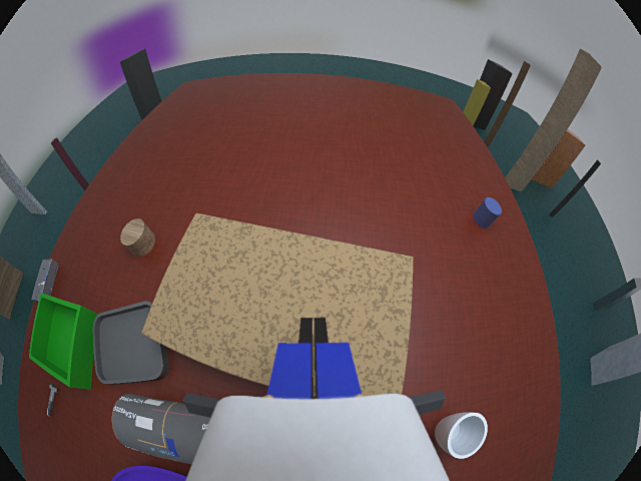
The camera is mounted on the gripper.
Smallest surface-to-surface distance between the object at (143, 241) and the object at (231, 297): 0.092 m
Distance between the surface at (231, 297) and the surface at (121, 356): 0.197 m
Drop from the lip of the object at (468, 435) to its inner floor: 0.040 m
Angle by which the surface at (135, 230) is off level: 0°
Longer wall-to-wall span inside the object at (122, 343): 0.115 m
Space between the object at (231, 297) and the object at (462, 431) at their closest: 0.072 m
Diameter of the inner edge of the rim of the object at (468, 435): 0.045 m
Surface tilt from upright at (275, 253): 90°
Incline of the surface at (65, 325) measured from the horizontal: 0°
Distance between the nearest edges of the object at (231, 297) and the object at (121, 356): 0.005 m
